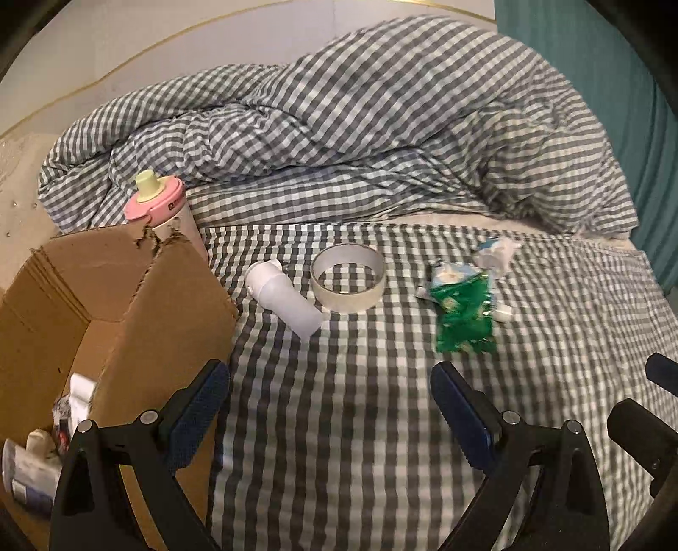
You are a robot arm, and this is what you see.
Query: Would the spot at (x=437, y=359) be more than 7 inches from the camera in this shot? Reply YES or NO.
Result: YES
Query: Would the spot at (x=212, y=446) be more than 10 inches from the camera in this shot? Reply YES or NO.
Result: NO
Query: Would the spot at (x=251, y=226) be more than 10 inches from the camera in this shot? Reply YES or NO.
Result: YES
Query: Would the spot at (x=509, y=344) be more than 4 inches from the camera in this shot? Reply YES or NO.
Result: YES
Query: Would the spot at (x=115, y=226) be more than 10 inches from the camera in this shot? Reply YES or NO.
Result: NO
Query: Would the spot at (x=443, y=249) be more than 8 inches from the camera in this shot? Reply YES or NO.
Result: YES
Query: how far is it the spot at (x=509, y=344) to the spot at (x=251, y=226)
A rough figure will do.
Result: My estimate is 15 inches.
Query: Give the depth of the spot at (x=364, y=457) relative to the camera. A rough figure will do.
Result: It's about 7 inches away.
